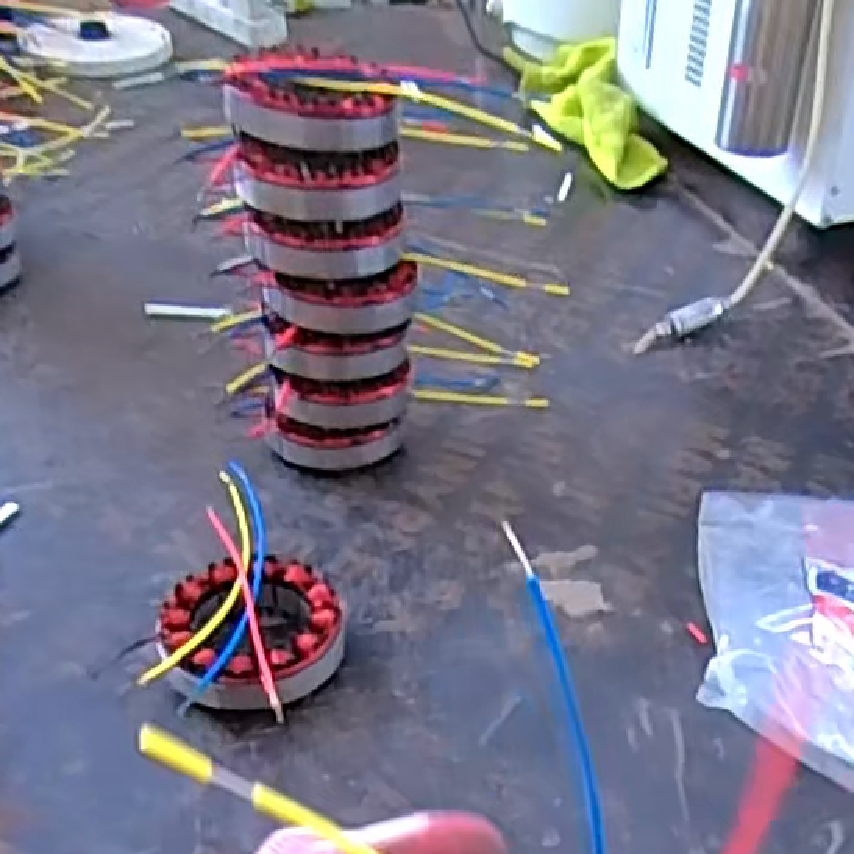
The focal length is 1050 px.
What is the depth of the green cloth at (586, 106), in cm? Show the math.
Opposite edges: (561, 44), (625, 192)
Real span ≈ 17.3 cm
Span in the image = √((625 − 561)² + (192 − 44)²) = 161 px
Depth = focal length × real span / span in the image = 1050 × 17.3 / 161 = 112.8 cm
